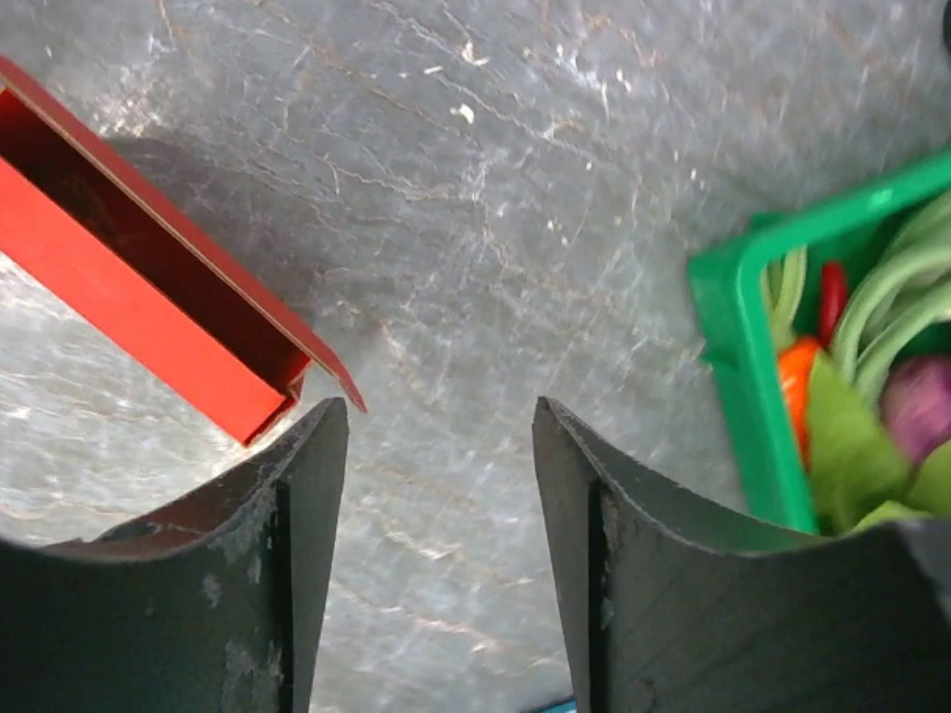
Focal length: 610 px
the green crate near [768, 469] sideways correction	151mm right.
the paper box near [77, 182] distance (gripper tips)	183mm.
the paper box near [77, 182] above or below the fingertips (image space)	Above.
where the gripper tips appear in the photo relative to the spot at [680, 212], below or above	Below.
